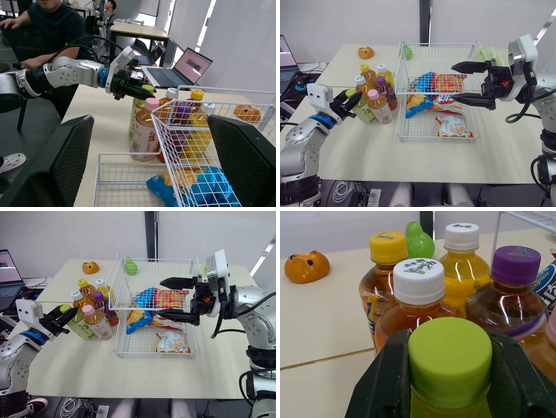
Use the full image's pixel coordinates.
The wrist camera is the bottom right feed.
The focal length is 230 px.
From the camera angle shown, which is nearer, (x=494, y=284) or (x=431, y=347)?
(x=431, y=347)

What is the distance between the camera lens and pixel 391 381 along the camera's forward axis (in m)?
0.063

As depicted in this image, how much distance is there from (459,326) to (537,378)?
3.7cm

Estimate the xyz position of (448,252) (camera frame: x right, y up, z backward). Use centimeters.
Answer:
(2.7, 5.5, -20.0)

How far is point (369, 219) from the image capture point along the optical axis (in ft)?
2.225

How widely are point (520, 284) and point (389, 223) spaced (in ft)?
2.090

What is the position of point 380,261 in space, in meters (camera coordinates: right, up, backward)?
(-0.030, 0.042, -0.179)

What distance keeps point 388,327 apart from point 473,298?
6.8 cm

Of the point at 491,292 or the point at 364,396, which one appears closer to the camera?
the point at 364,396

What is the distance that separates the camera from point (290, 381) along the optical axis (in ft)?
0.851

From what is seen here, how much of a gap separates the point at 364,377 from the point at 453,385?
28 millimetres

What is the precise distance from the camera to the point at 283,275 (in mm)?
486

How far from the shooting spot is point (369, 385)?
0.065 meters

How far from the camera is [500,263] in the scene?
0.140m

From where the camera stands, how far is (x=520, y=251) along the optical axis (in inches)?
5.66

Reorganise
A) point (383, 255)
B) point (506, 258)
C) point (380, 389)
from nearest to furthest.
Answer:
1. point (380, 389)
2. point (506, 258)
3. point (383, 255)

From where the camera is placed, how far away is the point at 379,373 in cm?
6.7
